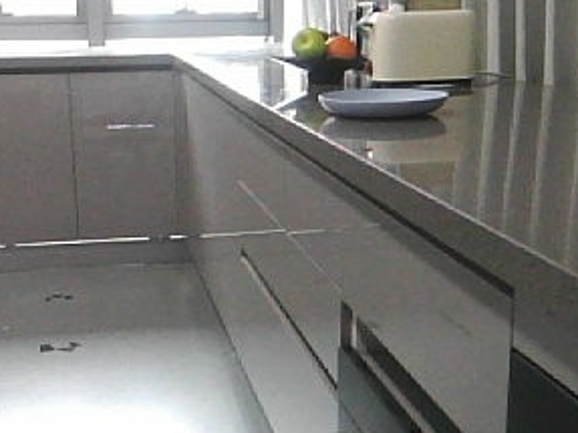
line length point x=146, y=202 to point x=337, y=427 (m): 2.53
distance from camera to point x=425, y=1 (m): 2.23
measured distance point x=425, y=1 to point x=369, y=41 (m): 0.17
